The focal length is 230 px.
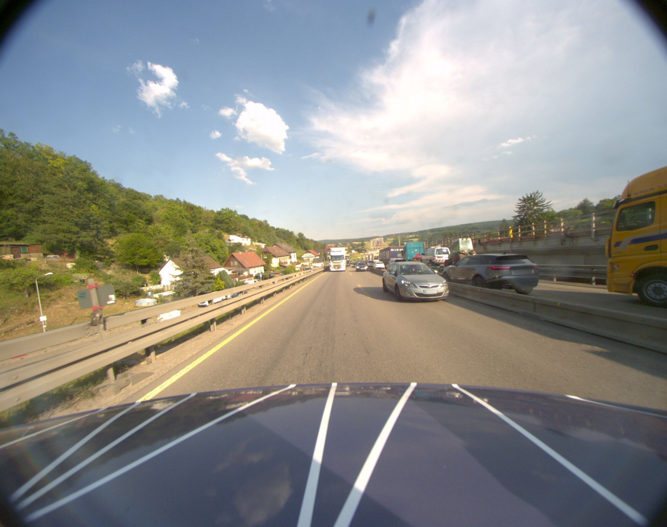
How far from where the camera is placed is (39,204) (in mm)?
45185

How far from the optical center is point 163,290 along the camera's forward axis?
46.5 meters

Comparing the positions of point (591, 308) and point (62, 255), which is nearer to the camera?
point (591, 308)

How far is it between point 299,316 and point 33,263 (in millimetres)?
57921

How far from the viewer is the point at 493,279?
8.49m

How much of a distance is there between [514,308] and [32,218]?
75.3m

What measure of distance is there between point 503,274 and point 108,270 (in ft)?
209

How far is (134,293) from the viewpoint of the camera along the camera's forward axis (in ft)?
140

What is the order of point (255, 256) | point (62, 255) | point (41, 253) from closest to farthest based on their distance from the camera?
1. point (41, 253)
2. point (62, 255)
3. point (255, 256)

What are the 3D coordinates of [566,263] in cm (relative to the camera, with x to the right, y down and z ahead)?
(1841, -24, 1864)

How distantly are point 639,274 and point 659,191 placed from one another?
227 cm

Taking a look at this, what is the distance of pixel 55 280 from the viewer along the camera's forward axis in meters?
36.3

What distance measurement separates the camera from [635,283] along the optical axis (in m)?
6.85

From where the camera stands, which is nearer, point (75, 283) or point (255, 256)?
point (75, 283)

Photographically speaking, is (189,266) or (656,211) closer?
(656,211)

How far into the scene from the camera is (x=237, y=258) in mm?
68856

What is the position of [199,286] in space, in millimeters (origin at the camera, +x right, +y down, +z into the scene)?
(-23323, 3495, 40307)

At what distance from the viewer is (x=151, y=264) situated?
55.3 meters

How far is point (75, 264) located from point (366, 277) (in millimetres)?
53403

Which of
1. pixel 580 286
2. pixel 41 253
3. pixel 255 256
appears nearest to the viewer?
pixel 580 286

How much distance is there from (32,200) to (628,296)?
82156 millimetres

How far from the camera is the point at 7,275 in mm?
30603

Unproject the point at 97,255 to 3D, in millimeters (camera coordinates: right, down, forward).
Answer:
(-51741, -2350, 50992)
